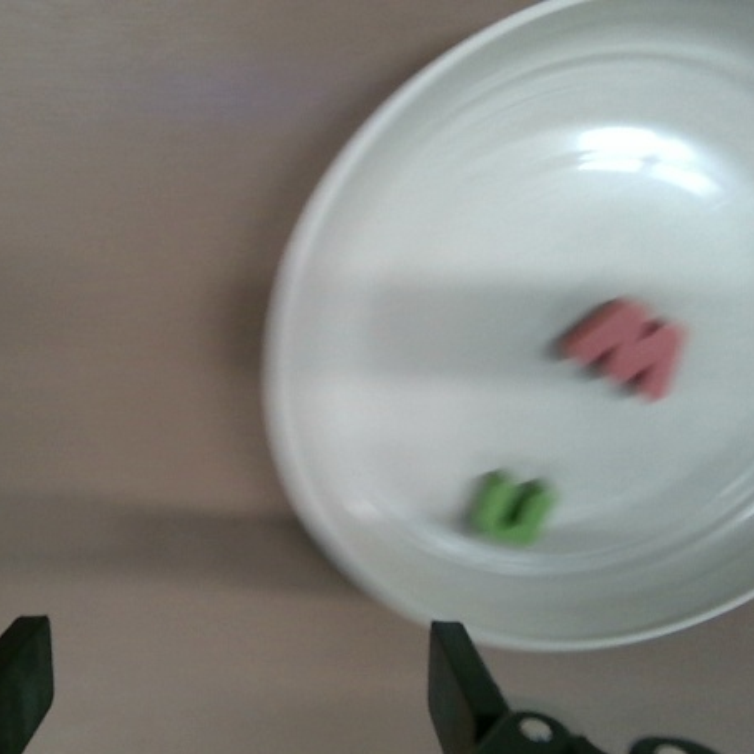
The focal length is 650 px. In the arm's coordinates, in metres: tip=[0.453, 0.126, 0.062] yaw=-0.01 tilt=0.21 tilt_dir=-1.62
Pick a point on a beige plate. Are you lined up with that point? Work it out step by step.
Beige plate: at (336, 284)
Where the gripper would land: (256, 507)
Gap right in the picture: about 0.025 m
Gap up in the picture: about 0.080 m
Picture right, in the arm's axes = (cos(yaw), sin(yaw)) = (cos(-0.01), sin(-0.01)) = (1.000, -0.010)
Picture up, in the arm's axes = (-sin(yaw), cos(yaw)) = (0.010, 1.000)
Move = gap right * picture right + gap up * picture up = 0.025 * (1.000, -0.010) + 0.080 * (0.010, 1.000) = (0.026, 0.080) m
Target = tip + move = (0.453, 0.126) + (0.026, 0.080) = (0.479, 0.206) m
Distance to move = sqrt(0.026^2 + 0.080^2) = 0.084 m
Lined up (within 0.02 m)? 0.084 >= 0.02, so no
